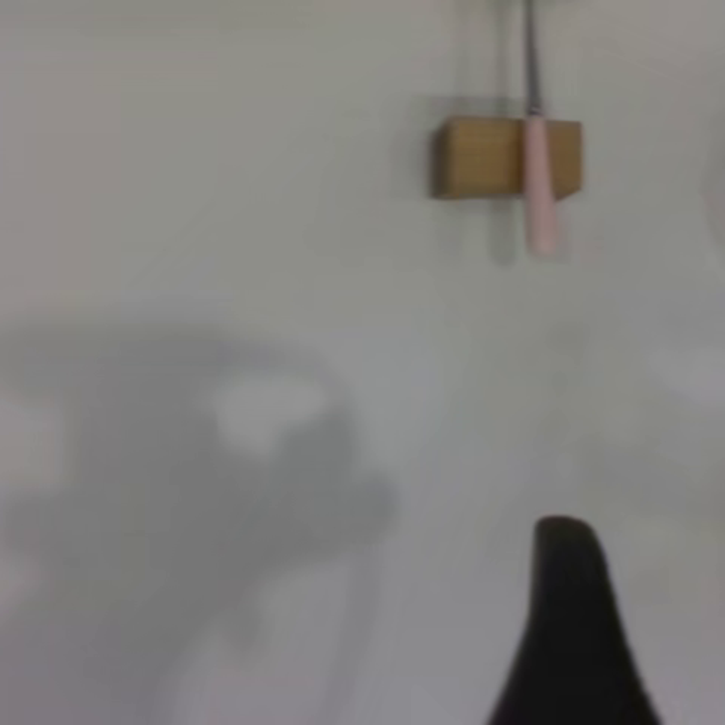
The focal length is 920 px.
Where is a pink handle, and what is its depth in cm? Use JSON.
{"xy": [539, 195], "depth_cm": 39.4}
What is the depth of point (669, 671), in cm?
43.8
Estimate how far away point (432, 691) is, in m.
0.412
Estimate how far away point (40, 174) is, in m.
0.389
